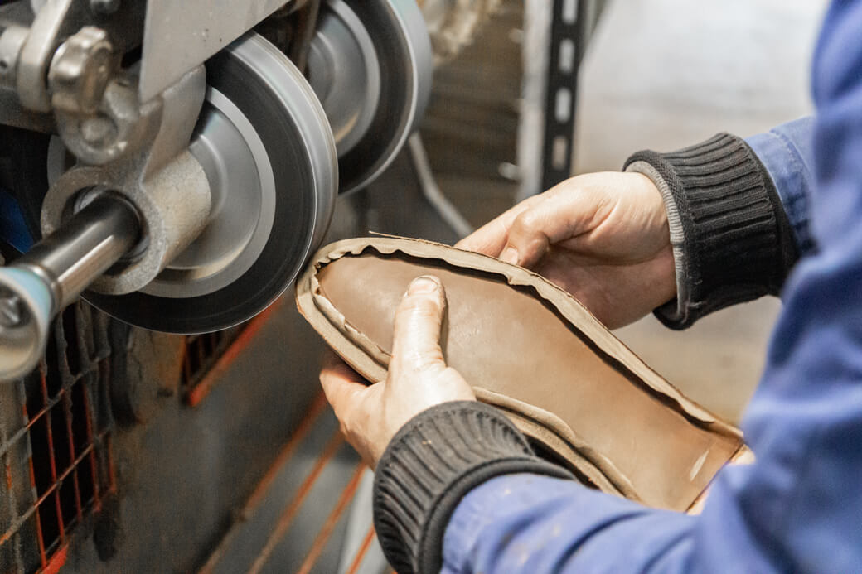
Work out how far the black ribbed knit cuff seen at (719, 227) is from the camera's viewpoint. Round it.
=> 30 inches.
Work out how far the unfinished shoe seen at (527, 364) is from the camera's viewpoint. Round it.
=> 27 inches.
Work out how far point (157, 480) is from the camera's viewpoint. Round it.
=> 31 inches.
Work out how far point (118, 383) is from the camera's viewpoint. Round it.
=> 28 inches.
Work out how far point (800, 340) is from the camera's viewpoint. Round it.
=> 18 inches.
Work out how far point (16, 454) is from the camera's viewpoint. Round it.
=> 25 inches.
